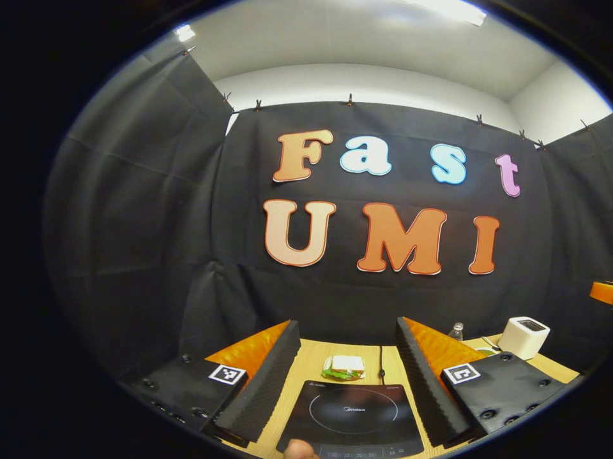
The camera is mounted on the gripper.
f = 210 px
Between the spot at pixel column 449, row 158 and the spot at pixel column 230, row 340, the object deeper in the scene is the spot at pixel column 230, row 340.
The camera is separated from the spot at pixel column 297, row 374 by 50.2 cm.
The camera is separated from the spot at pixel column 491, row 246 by 55.1 cm.
